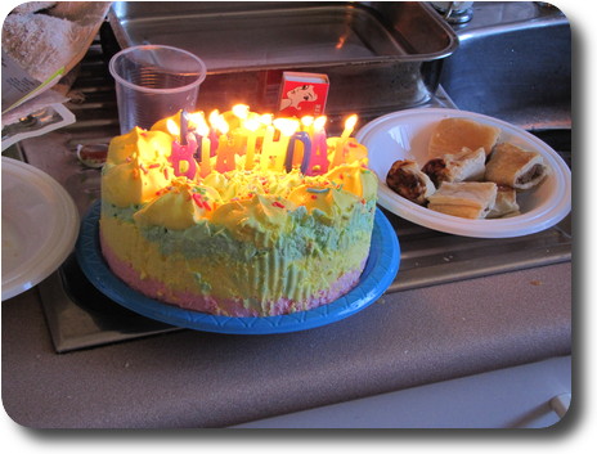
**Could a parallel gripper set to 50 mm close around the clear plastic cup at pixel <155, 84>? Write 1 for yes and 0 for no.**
0

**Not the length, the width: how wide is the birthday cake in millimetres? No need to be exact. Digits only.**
201

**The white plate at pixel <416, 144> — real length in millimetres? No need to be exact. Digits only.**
211

